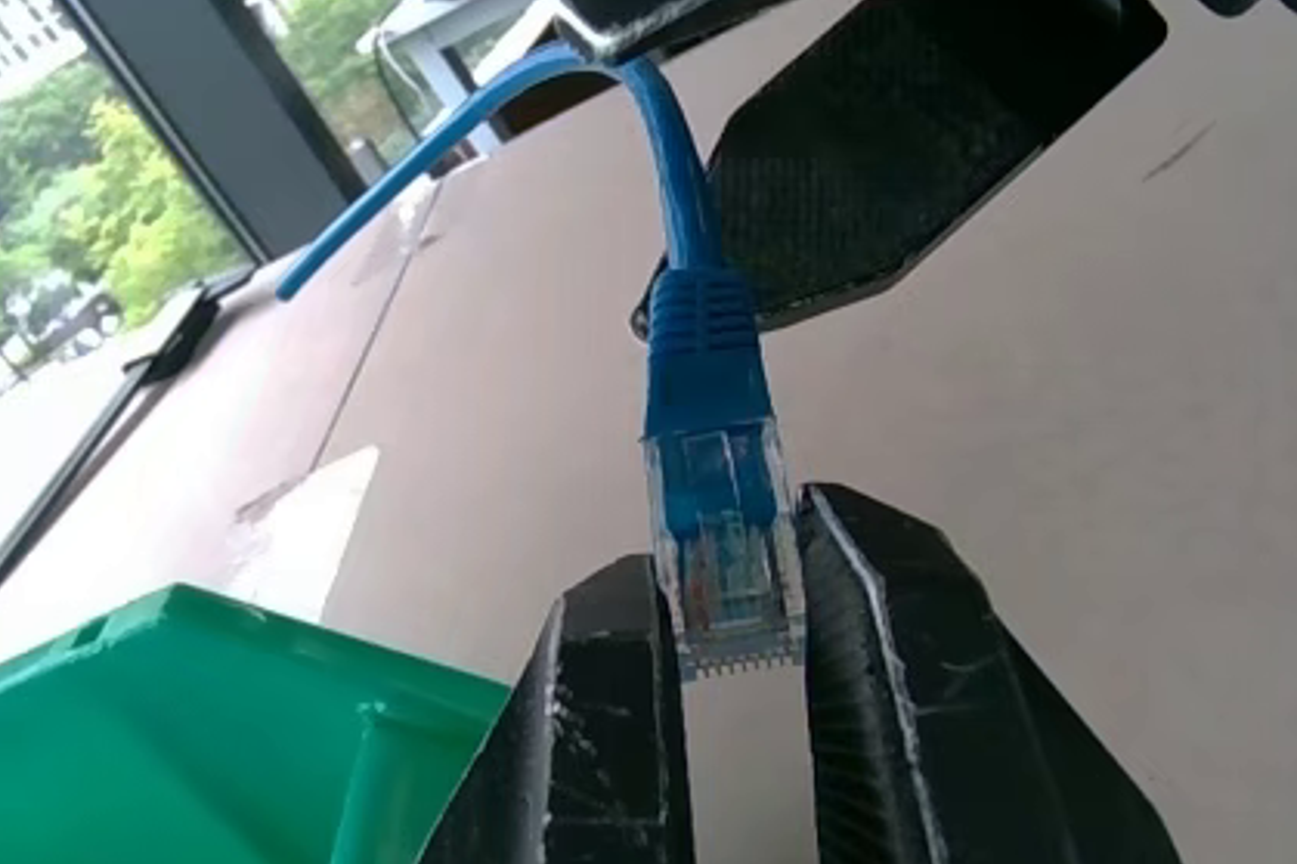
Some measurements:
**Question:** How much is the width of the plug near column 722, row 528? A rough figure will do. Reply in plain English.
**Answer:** To fit around the plug near column 722, row 528, the fingers should spread 1 cm.

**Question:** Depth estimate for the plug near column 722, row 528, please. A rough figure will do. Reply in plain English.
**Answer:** The plug near column 722, row 528 is at a depth of 10 cm.

